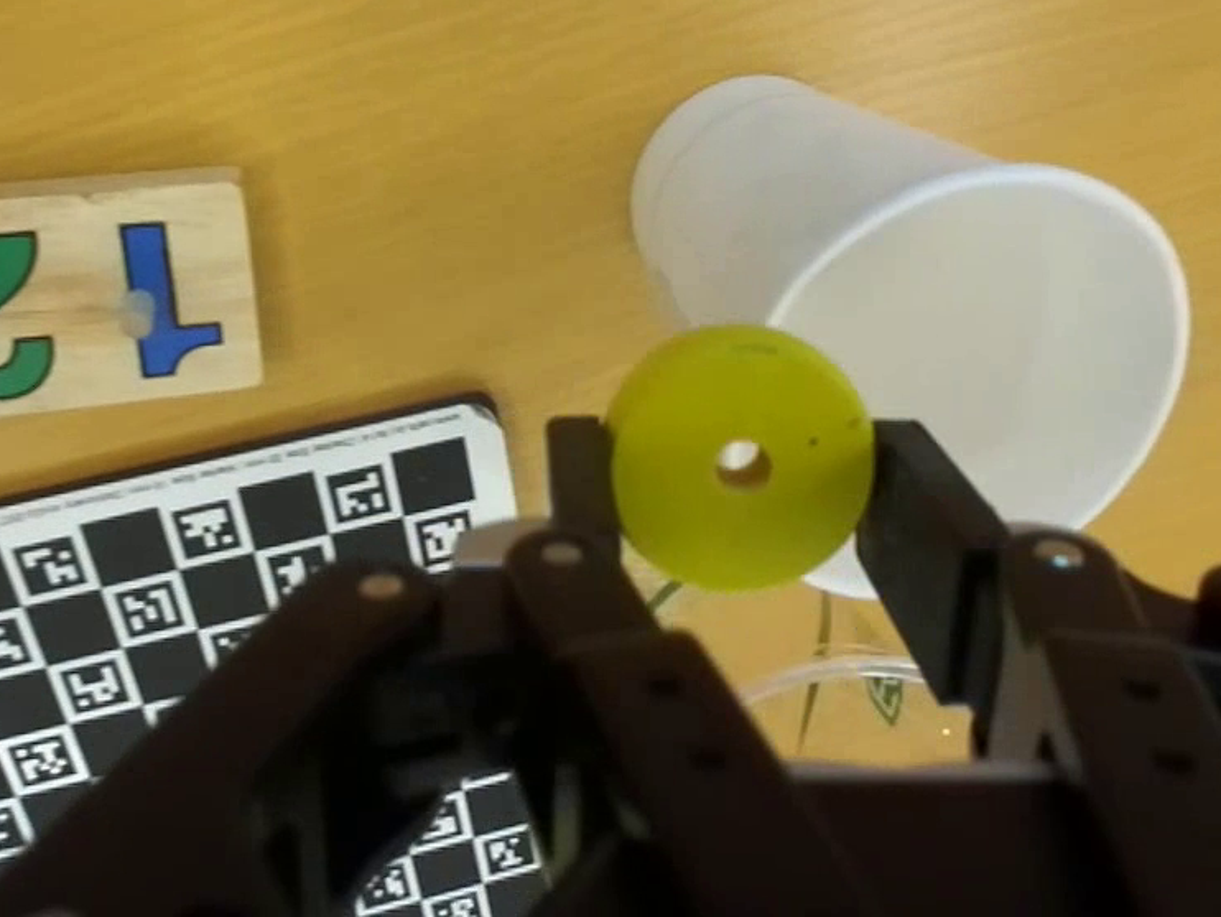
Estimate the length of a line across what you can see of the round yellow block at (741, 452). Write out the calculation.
Physical size ≈ 3.6 cm
Edges: (733, 326), (750, 589)
Size in the image = √((750 - 733)² + (589 - 326)²) = 264 px
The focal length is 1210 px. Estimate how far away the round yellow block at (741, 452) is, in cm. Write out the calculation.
Depth = focal length × physical size / size in the image = 1210 × 3.6 / 264 = 16.5 cm
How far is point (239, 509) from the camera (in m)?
0.313
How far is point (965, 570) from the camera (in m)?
0.133
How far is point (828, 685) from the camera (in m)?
0.399
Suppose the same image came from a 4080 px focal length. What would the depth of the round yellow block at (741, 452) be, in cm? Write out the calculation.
Depth = focal length × physical size / size in the image = 4080 × 3.6 / 264 = 55.6 cm
